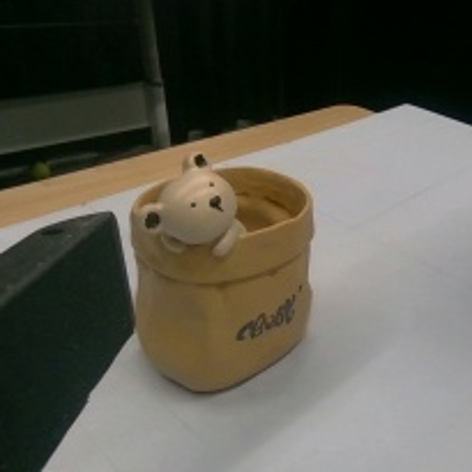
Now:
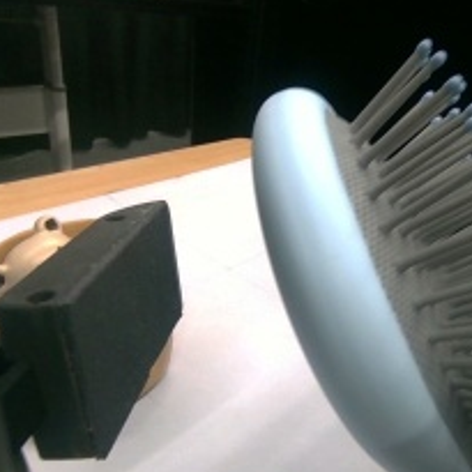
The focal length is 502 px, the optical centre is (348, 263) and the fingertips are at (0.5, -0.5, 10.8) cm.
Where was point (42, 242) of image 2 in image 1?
[193, 179]
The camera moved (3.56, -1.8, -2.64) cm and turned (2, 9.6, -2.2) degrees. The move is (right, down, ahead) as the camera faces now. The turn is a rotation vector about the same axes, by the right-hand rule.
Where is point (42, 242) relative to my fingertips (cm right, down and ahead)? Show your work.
In image 1: (193, 179)
Lens distortion: small
Without the rotation = (193, 179) rotated by (-2, -9.6, 2.2) degrees = (99, 184)
Disparity in y = 184 - 242 = -58 px
Pixels from centre = 184 - 263 = -79 px
Depth = (focal length * move down - pixels from centre * move ahead) / disparity = (502 * (-1.8) - (-79) * (-2.64)) / (-58) = (-903.6 - 208.56) / (-58) = -1112.16 / (-58) = 19.2 cm
Right of the camera ~ -11.9 cm
Down from the camera ~ -0.8 cm
Offset = (right, down, depth) - fingertips = (-11.9, -0.8, 19.2) - (0.5, -0.5, 10.8) = (-12.4, -0.3, 8.4) cm
If I closed now, would that point be between the fingertips? no
